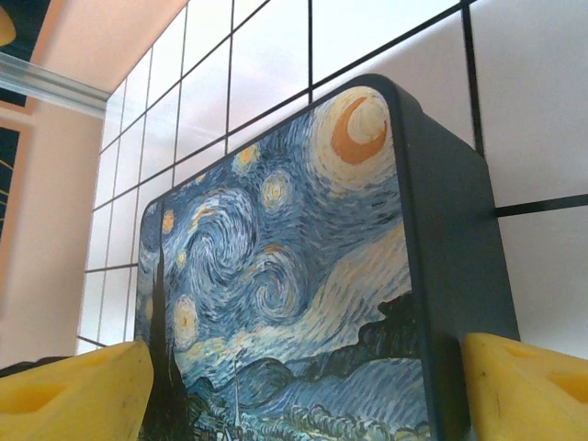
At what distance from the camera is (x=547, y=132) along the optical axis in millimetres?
135

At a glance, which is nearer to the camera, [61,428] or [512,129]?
[61,428]

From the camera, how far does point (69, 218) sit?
24.41 inches

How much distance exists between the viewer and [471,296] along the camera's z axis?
102 millimetres

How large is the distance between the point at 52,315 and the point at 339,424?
2.109 ft

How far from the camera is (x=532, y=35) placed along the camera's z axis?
14.3cm

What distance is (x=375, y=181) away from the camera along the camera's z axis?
0.098 metres

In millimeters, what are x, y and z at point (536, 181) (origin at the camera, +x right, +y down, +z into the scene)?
(91, -16, 135)

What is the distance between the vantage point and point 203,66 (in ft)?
1.191

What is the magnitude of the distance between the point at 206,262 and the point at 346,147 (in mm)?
82

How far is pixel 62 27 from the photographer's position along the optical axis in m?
0.512

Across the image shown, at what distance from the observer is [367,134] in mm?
101

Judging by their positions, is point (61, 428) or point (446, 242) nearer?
point (61, 428)

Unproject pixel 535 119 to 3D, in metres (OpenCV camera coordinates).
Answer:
(0.093, -0.040, 0.138)

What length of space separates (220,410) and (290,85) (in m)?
0.206

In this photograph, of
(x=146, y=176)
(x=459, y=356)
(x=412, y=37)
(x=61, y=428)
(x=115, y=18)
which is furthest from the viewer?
(x=115, y=18)

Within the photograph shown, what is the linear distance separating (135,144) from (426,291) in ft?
1.586

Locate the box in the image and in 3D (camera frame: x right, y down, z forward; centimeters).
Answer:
(276, 276), at (-0.6, 1.7, 12.1)
